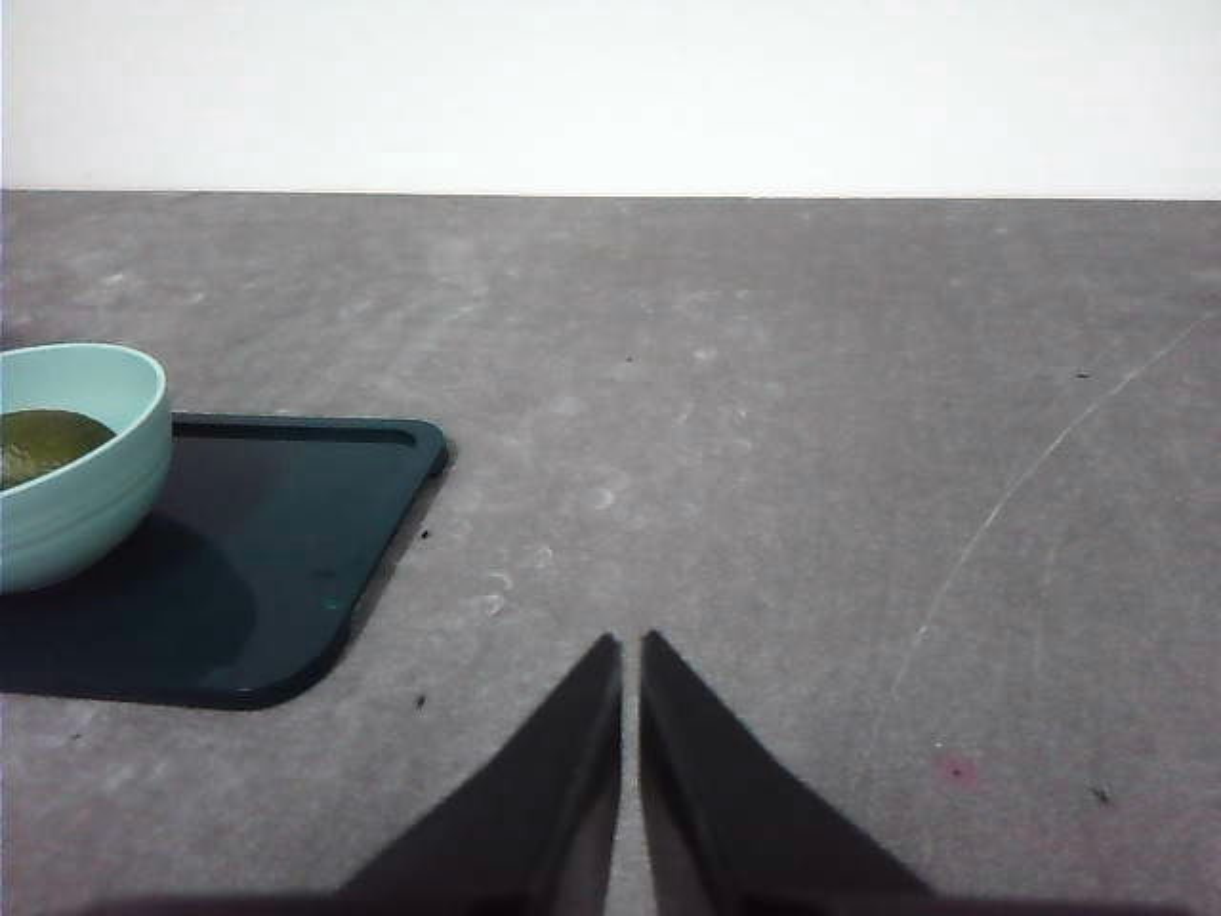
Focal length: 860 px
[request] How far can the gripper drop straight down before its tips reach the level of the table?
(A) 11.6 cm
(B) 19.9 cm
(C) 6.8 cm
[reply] A
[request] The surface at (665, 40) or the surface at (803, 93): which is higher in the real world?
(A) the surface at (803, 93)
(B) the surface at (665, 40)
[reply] B
